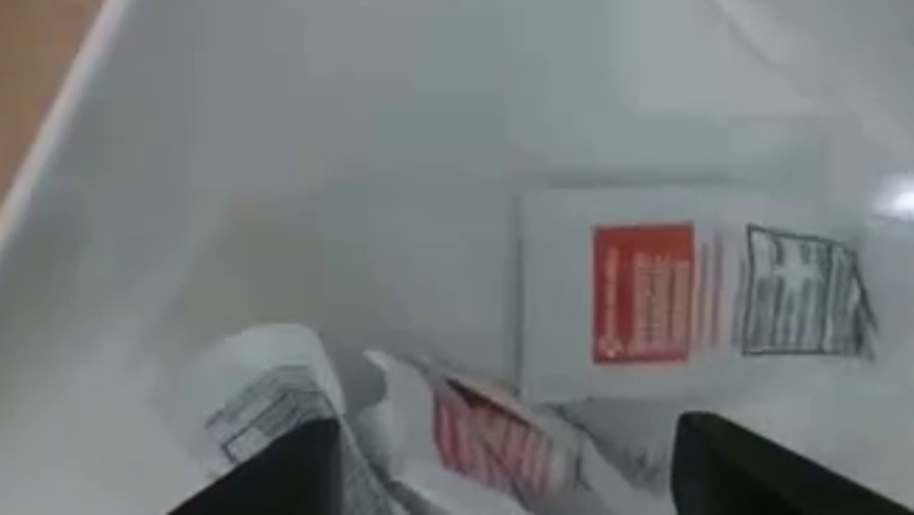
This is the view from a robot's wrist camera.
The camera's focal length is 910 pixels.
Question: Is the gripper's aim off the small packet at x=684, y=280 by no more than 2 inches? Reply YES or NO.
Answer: YES.

